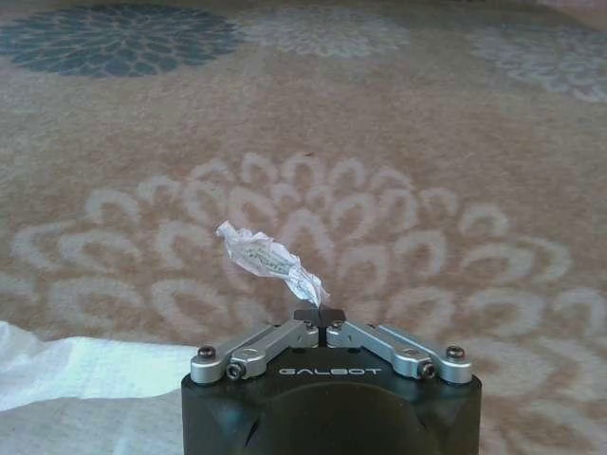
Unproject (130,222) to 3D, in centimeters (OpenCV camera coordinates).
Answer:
(-13.1, -0.6, 28.9)

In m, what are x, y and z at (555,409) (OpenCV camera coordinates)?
(0.141, 0.098, 0.202)

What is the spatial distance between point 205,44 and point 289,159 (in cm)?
35.8

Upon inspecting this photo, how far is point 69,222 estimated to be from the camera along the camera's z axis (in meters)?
0.285

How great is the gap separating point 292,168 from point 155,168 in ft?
0.419

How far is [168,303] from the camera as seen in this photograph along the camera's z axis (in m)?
0.237

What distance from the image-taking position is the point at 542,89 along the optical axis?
21.49 inches

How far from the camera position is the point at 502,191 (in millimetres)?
350

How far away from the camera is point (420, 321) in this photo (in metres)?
0.238

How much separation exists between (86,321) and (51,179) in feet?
0.540

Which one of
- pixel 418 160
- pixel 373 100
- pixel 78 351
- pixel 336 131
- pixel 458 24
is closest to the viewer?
pixel 78 351

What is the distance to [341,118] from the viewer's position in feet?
1.429

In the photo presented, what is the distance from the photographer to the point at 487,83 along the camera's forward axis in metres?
0.548

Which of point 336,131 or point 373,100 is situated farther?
point 373,100

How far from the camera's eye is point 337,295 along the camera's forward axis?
25.0 centimetres

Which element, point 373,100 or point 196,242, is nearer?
point 196,242

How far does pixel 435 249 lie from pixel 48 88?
480mm

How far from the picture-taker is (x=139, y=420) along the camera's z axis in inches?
6.76

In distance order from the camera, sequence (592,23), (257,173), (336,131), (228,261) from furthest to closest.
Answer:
(592,23), (336,131), (257,173), (228,261)

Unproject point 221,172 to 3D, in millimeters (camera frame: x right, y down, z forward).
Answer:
(-72, -54, 344)

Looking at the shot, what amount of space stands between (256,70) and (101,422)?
478 mm

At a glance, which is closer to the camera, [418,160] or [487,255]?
[487,255]

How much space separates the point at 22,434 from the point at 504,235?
1.102 ft
